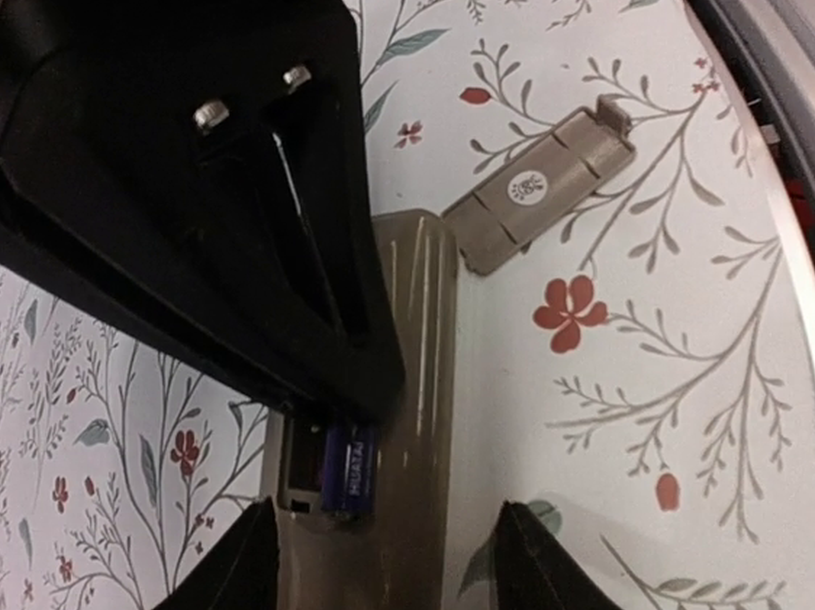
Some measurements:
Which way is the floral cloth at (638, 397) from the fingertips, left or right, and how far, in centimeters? 5.7 cm to the right
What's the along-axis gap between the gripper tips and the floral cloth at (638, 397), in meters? 0.016 m
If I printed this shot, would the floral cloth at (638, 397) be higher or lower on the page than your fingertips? Higher
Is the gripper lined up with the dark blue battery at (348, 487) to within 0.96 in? Yes
